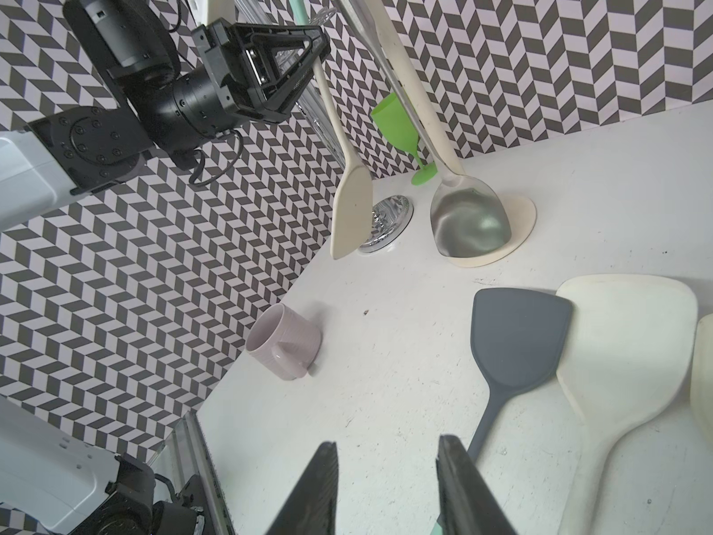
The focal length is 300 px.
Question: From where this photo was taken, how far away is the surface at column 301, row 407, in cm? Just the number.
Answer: 43.1

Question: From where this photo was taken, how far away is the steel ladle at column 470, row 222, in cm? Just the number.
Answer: 37.0

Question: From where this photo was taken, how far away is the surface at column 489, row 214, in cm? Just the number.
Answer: 36.5

